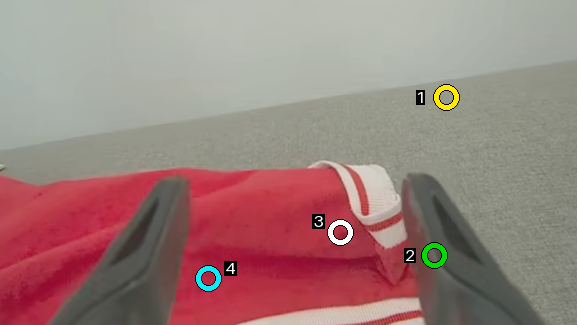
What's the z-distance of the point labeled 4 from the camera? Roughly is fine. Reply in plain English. The distance between the lens and the point labeled 4 is 23 cm.
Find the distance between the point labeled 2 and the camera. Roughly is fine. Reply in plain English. The range from the camera to the point labeled 2 is 9 cm.
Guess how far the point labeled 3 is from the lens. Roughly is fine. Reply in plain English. The camera is separated from the point labeled 3 by 22 cm.
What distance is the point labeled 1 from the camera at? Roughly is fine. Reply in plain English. The camera depth at the point labeled 1 is 42 cm.
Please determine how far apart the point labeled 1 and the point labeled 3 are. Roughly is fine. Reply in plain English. The point labeled 1 and the point labeled 3 are 24 cm apart.
